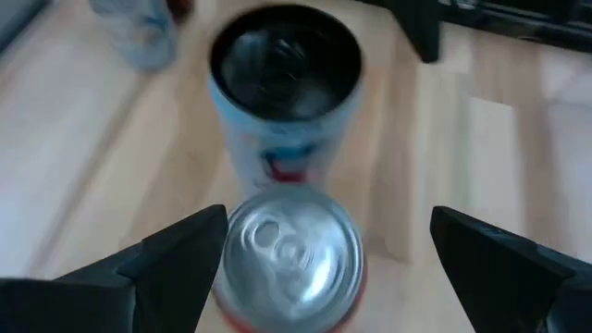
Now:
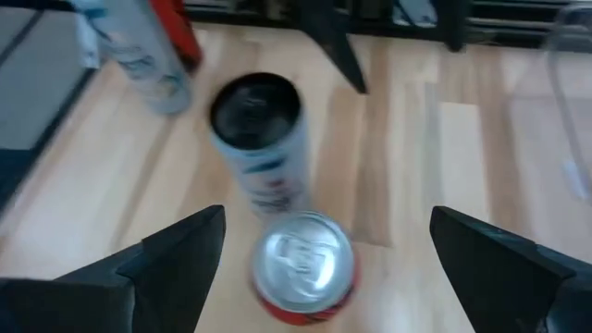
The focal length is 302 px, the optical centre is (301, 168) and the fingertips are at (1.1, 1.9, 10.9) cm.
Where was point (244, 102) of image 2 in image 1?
[272, 46]
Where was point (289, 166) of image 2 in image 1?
[323, 153]
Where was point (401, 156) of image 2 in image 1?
[426, 154]
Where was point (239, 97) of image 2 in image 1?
[264, 38]
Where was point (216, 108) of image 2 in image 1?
[224, 49]
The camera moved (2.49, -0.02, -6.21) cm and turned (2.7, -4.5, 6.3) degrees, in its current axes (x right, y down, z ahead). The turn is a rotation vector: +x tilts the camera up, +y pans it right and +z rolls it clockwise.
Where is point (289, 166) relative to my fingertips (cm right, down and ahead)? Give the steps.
Match in image 1: (323, 153)
Lens distortion: small
With the camera's turn undone = (323, 153) rotated by (-2.7, 4.5, -6.3) degrees = (346, 164)
Shift in x = 346 - 289 = 57 px
Pixels from centre = 346 - 301 = 45 px
Depth = (focal length × move right - pixels from centre × move ahead) / shift = (302 × 2.49 - 45 × (-6.21)) / 57 = (751.98 - (-279.45)) / 57 = 1031.43 / 57 = 18.1 cm
Right of the camera = (x - centre x) × depth / focal length = (289 - 301) × 18.1 / 302 = -0.7 cm
Down from the camera = (y - centre y) × depth / focal length = (166 - 168) × 18.1 / 302 = -0.1 cm
From the fingertips = (right, down, depth) - fingertips = (-0.7, -0.1, 18.1) - (1.1, 1.9, 10.9) = (-1.8, -2.0, 7.2) cm
Between the fingers? no
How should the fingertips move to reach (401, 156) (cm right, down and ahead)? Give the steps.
Match in image 1: (426, 154)
Lens distortion: small
With the camera's turn undone = (426, 154) rotated by (-2.7, 4.5, -6.3) degrees = (453, 153)
Shift in x = 453 - 401 = 52 px
Pixels from centre = 453 - 301 = 152 px
Depth = (focal length × move right - pixels from centre × move ahead) / shift = (302 × 2.49 - 152 × (-6.21)) / 52 = (751.98 - (-943.92)) / 52 = 1695.9 / 52 = 32.6 cm
Right of the camera = (x - centre x) × depth / focal length = (401 - 301) × 32.6 / 302 = 10.8 cm
Down from the camera = (y - centre y) × depth / focal length = (156 - 168) × 32.6 / 302 = -1.3 cm
From the fingertips = (right, down, depth) - fingertips = (10.8, -1.3, 32.6) - (1.1, 1.9, 10.9) = (9.7, -3.2, 21.7) cm
Between the fingers? no
